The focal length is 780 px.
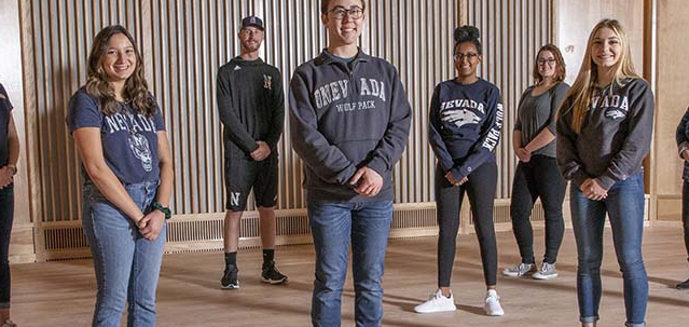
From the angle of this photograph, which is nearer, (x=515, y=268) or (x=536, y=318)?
(x=536, y=318)

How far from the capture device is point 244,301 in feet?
14.9

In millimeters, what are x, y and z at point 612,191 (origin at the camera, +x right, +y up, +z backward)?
(1122, -117, -3400)

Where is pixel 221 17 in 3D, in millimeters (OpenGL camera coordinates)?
(-1009, 1192, -6328)

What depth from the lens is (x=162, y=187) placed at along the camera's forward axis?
113 inches

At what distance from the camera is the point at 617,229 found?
3.43 metres

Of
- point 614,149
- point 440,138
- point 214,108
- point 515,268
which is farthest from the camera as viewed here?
point 214,108

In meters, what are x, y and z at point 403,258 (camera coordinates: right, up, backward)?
(0.43, -0.70, -5.86)

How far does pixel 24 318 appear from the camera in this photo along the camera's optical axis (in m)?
4.17

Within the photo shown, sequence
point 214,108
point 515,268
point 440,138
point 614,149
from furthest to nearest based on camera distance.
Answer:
1. point 214,108
2. point 515,268
3. point 440,138
4. point 614,149

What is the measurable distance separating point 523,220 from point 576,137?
5.74 ft

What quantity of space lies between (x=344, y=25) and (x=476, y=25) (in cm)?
421

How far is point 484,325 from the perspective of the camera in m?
4.03

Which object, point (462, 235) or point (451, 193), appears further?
point (462, 235)

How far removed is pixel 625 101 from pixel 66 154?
432cm

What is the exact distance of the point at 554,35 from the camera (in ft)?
23.9

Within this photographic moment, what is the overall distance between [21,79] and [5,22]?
17.5 inches

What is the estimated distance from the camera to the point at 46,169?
598cm

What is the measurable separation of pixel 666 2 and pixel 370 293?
5.56 meters

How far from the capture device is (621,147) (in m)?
3.35

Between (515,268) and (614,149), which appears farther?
(515,268)

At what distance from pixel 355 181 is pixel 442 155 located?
1.27 metres

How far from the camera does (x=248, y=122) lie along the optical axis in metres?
4.92
